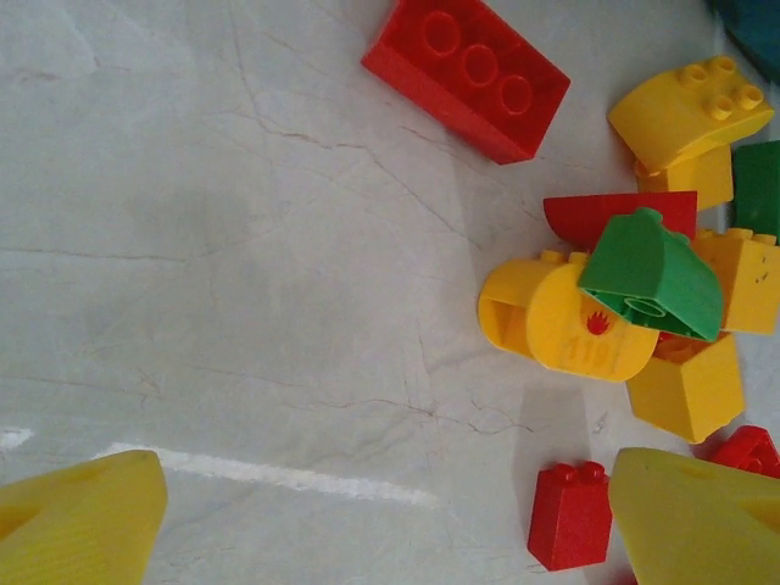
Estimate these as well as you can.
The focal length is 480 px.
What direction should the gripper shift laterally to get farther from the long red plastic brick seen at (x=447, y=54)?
Left
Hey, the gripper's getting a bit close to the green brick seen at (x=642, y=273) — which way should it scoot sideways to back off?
Left
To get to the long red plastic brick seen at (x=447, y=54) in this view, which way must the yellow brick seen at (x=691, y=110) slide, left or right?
Left
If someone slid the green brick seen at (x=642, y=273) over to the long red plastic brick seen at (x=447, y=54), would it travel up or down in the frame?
Up
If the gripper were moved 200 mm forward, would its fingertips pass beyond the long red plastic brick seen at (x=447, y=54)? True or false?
True
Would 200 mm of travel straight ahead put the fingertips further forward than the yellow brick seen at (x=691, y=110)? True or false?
True
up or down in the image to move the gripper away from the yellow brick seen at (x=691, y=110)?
Down
